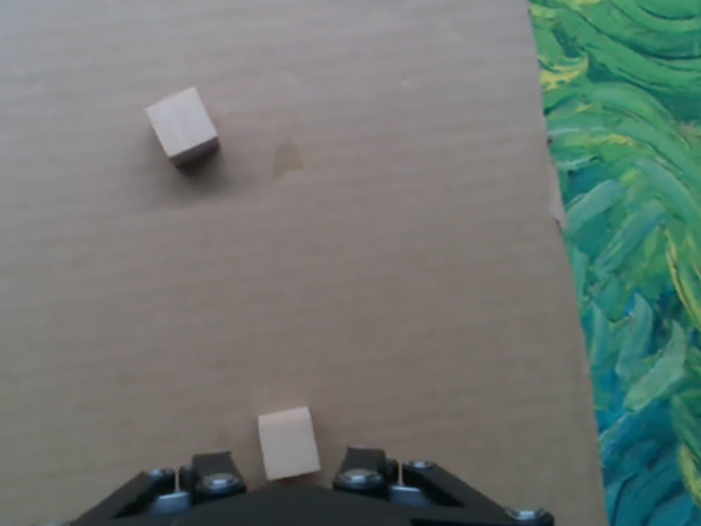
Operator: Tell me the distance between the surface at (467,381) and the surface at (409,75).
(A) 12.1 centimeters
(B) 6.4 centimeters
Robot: (A) 12.1 centimeters
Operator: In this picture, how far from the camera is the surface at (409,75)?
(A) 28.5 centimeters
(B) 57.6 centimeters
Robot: (A) 28.5 centimeters
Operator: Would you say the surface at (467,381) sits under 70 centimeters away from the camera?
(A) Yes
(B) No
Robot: (A) Yes
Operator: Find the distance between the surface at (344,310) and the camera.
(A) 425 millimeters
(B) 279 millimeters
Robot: (B) 279 millimeters
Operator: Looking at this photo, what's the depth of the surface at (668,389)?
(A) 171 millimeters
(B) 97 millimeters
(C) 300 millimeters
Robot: (C) 300 millimeters
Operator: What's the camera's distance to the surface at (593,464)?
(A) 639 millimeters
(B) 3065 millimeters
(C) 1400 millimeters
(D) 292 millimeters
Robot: (D) 292 millimeters
